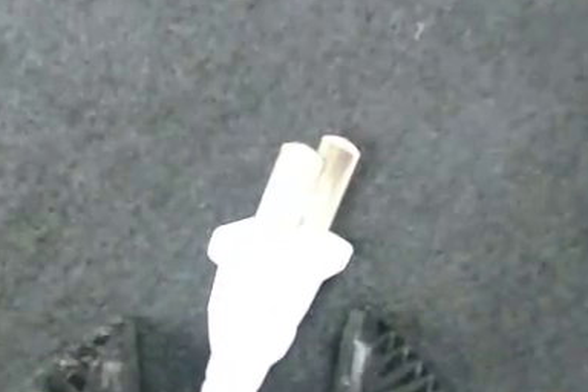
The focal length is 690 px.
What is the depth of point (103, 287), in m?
0.118
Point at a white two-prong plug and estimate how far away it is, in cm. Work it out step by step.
Position in the image: (279, 277)
Opposite edges: (207, 248), (307, 312)
Size in the image = √((307 - 207)² + (312 - 248)²) = 119 px
Actual size ≈ 1.9 cm
Depth = focal length × actual size / size in the image = 690 × 1.9 / 119 = 11.0 cm
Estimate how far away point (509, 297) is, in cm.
12.0
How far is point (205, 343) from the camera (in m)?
0.122
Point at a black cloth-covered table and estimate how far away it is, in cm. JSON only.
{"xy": [510, 49], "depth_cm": 10.7}
